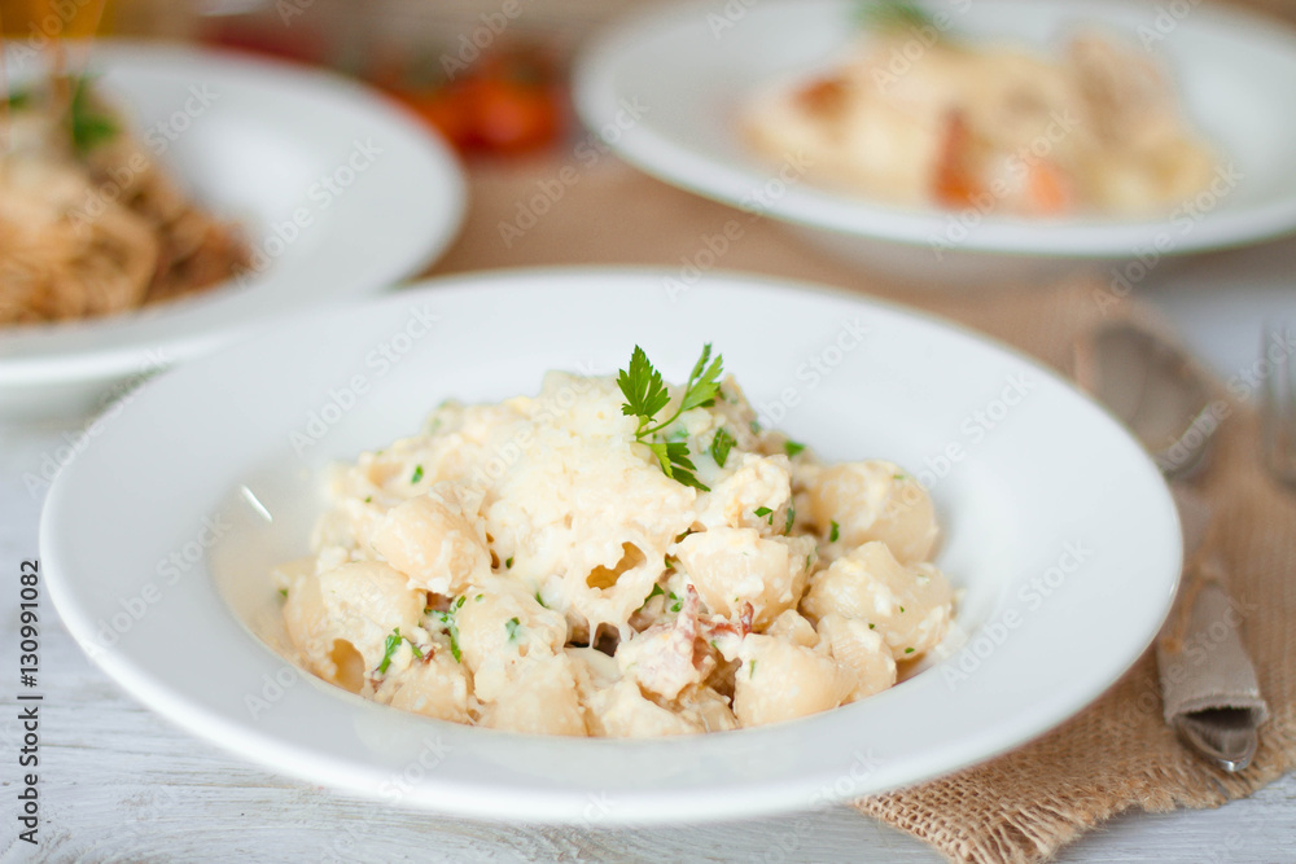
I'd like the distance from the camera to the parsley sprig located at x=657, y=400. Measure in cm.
45.5 cm
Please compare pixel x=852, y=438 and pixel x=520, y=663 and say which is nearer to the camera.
pixel x=520, y=663
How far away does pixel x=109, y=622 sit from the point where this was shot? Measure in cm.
41.3 cm
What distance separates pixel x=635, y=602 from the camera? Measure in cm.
44.9 cm
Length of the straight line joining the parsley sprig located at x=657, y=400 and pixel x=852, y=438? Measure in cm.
9.6 cm
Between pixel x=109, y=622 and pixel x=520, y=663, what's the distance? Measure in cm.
9.2 cm
